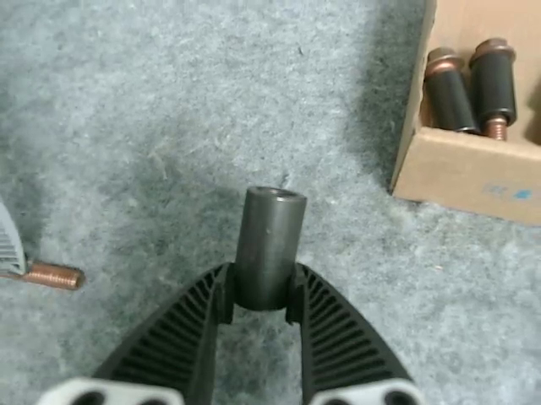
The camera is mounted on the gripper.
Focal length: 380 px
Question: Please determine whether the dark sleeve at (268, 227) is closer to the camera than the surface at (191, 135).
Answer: yep

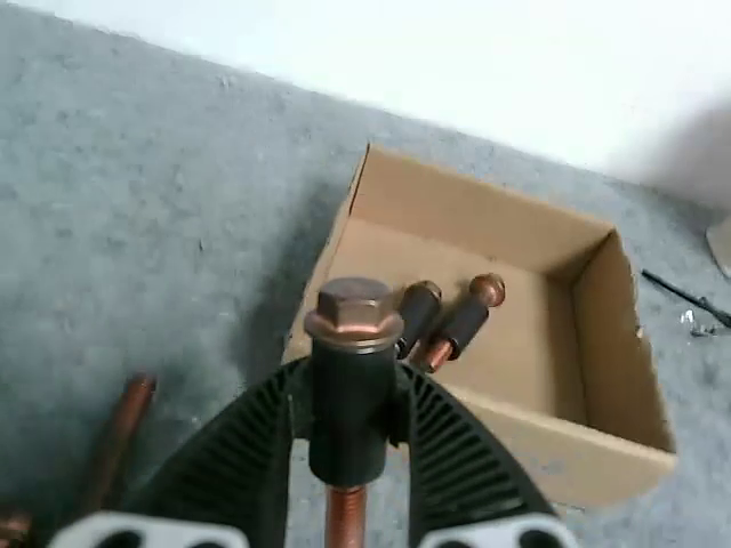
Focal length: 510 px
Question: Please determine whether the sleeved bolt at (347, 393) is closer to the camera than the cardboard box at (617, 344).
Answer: yep

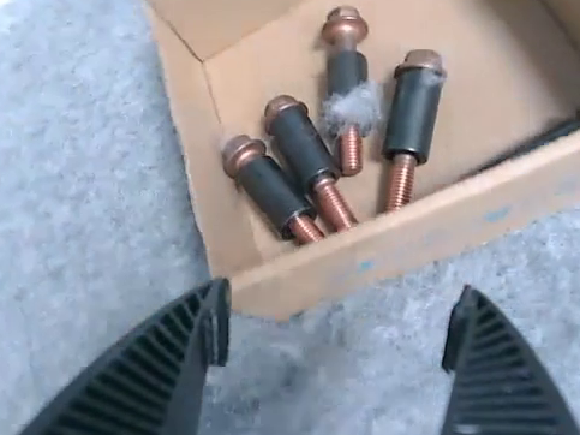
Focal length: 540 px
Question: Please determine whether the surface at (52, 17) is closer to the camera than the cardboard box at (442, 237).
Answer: nope

